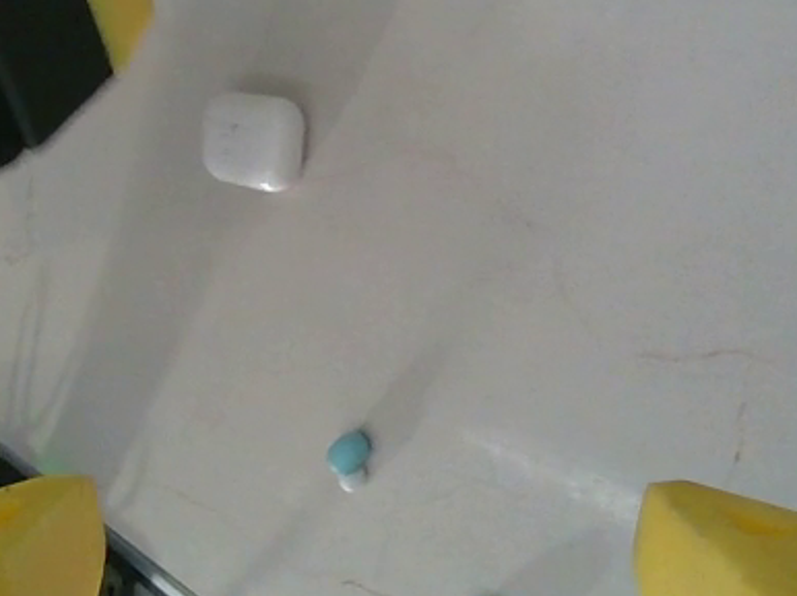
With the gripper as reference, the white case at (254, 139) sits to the left.
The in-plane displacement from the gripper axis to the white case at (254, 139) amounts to 5.2 centimetres to the left and 6.1 centimetres down.
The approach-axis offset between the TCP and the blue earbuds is 21.2 centimetres.
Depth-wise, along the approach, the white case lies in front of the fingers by 28.7 centimetres.
